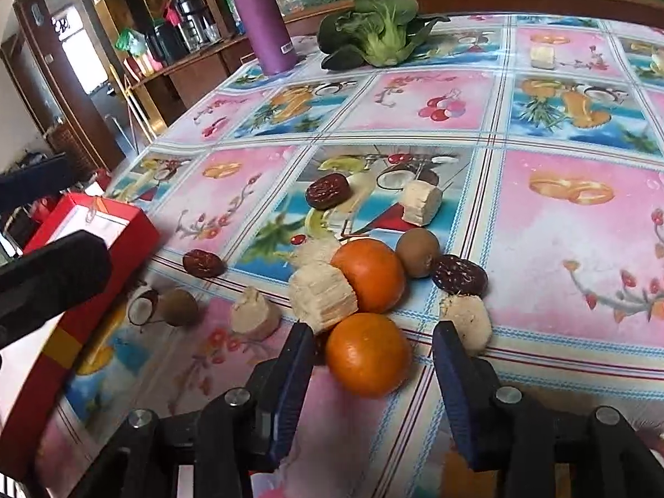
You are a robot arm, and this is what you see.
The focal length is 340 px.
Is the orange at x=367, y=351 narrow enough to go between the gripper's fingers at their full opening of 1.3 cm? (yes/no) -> No
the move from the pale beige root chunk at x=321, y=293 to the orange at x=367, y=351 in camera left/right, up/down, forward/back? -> Right 1.8 cm, down 1.9 cm and back 1.3 cm
